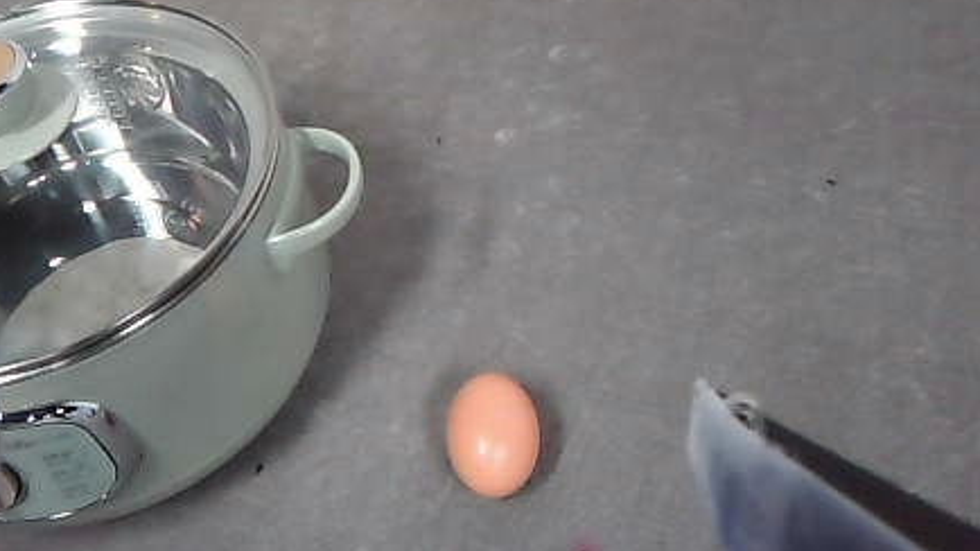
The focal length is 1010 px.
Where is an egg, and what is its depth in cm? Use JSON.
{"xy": [493, 423], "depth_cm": 45.1}
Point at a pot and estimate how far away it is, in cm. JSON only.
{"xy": [57, 217], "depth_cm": 54.6}
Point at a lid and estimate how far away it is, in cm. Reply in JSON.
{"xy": [37, 179], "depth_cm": 52.8}
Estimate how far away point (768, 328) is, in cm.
50.2
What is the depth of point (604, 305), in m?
0.525
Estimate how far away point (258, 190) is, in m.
0.435
